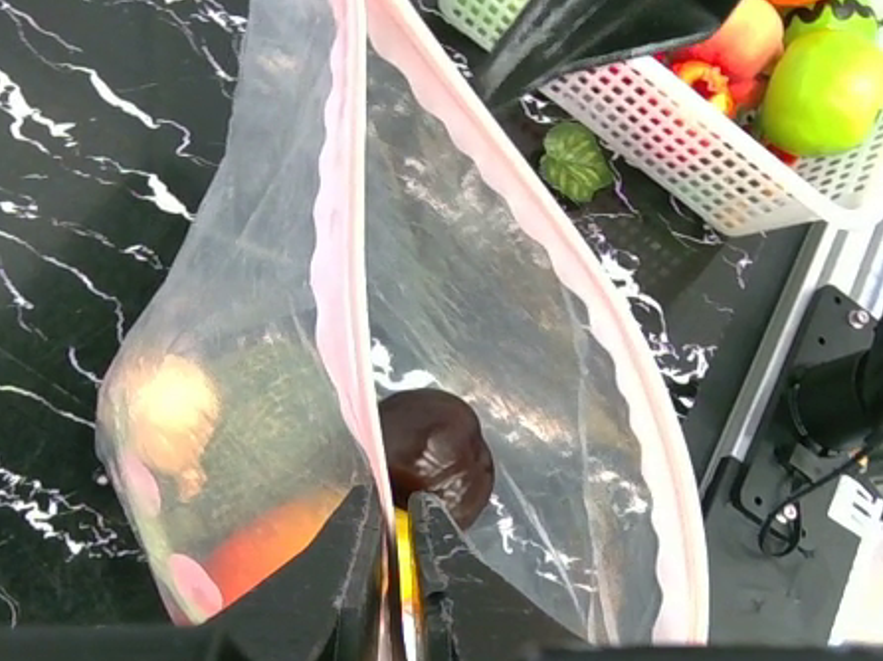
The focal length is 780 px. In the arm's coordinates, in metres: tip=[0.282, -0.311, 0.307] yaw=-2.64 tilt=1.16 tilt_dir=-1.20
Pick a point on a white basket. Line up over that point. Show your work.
White basket: pixel (634, 105)
Going straight down, the gripper lands at: (244, 586)
Offset right in the picture: about 0.218 m
Offset up in the picture: about 0.304 m
Picture right, in the arm's axes = (cos(yaw), sin(yaw)) = (cos(-2.64), sin(-2.64)) = (-0.877, -0.481)
Picture up, in the arm's axes = (-sin(yaw), cos(yaw)) = (0.481, -0.877)
Move = offset right * picture right + offset up * picture up = 0.218 * (-0.877, -0.481) + 0.304 * (0.481, -0.877) = (-0.045, -0.371) m
New position = tip + move = (0.282, -0.311) + (-0.045, -0.371) = (0.237, -0.682) m
Distance to move = sqrt((-0.045)^2 + (-0.371)^2) = 0.374 m
Already lined up (within 0.02 m)? 0.374 >= 0.02, so no
